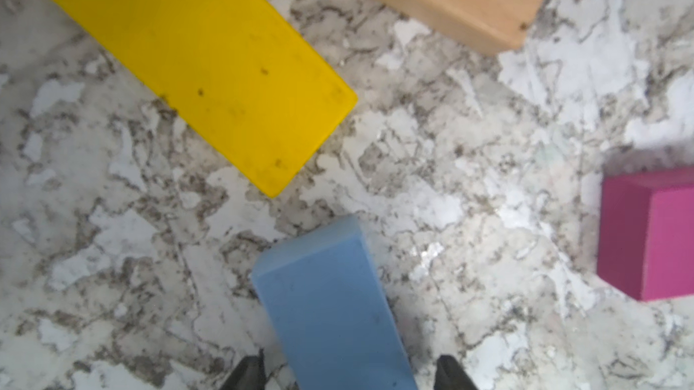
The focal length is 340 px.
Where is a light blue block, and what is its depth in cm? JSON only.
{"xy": [315, 280], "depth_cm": 8.2}
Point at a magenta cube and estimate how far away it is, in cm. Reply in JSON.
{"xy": [678, 217], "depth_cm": 8.5}
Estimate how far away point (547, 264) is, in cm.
10.4
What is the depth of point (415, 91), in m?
0.09
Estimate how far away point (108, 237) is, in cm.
9.2
